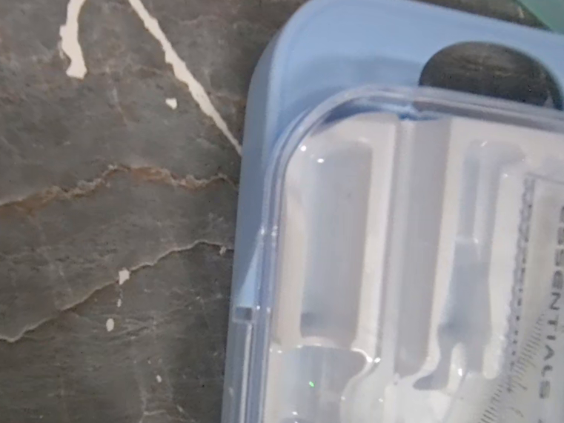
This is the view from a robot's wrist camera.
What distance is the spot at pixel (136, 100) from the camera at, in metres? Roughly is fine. 0.10 m from the camera.
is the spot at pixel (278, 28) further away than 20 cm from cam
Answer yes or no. no
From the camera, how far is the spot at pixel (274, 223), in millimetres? Somewhere near 95 mm.
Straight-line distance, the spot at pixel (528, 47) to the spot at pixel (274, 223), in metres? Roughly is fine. Best guess: 0.07 m.
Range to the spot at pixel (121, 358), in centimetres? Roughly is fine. Somewhere near 10 cm.
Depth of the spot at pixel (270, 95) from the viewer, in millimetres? I'd say 101 mm.
